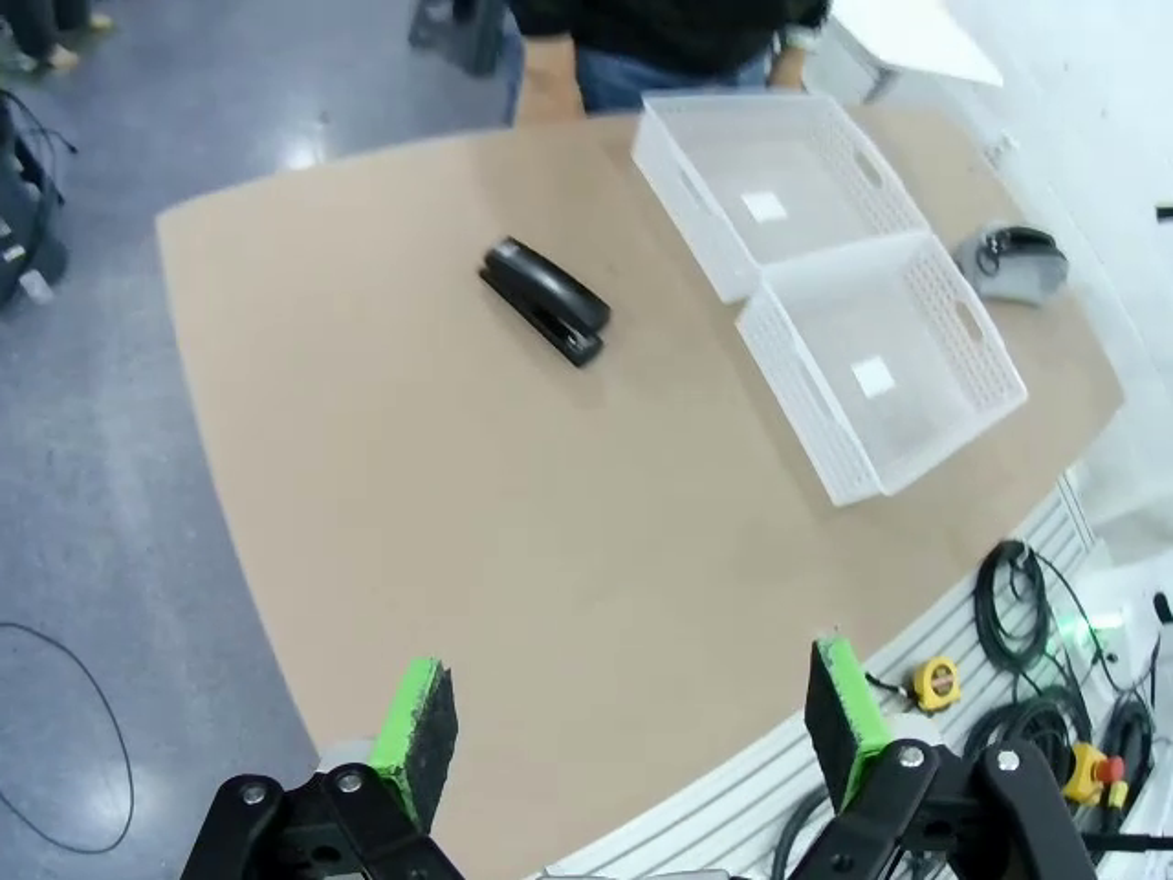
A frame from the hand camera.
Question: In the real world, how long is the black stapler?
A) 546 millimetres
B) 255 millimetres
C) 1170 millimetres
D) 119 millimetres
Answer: D) 119 millimetres

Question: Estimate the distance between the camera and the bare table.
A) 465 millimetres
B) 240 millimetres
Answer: A) 465 millimetres

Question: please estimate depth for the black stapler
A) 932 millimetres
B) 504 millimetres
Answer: B) 504 millimetres

